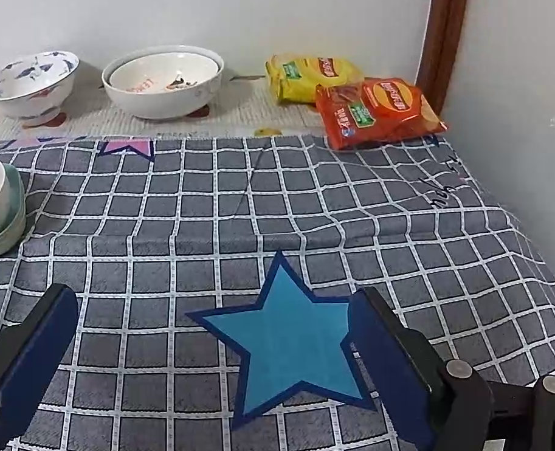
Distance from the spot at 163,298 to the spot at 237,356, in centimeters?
8.9 cm

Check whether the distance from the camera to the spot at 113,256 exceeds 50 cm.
No

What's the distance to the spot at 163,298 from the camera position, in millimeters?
333 mm

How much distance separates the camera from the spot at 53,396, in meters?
0.247 m

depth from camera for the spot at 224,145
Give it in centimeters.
49.0 cm

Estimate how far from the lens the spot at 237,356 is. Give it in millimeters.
302 mm

